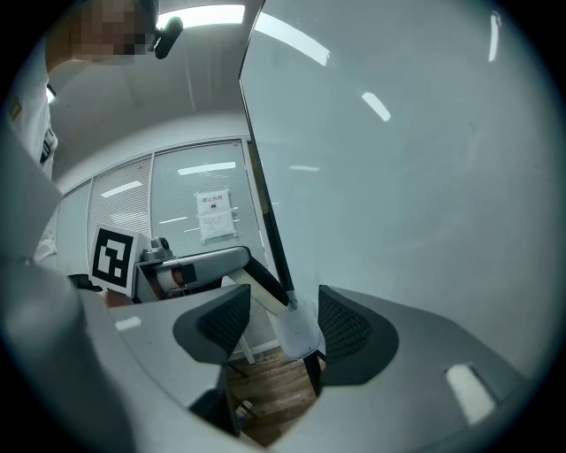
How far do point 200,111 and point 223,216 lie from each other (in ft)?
4.973

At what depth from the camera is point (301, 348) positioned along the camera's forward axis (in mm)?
164

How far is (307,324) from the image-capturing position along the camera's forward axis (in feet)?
0.568

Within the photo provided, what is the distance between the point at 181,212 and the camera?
108.8 centimetres

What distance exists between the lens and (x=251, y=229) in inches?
49.89

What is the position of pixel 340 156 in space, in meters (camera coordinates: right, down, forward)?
(0.052, -0.062, 0.108)

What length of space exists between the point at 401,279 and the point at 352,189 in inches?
3.27

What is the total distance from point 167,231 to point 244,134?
4.416 ft

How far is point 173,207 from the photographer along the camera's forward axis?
107.1cm

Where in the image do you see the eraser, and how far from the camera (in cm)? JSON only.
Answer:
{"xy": [268, 299], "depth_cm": 16.1}

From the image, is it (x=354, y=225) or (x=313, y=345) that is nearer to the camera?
(x=354, y=225)

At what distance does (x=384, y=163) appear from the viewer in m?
0.077

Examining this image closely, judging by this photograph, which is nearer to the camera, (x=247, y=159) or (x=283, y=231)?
(x=283, y=231)

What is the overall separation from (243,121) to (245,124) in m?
0.055

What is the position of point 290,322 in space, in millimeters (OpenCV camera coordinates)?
(10, 141, 168)

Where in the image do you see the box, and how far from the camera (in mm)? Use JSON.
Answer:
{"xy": [299, 334], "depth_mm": 166}

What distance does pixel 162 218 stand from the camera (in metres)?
1.021

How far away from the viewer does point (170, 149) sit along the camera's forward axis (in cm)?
111.4
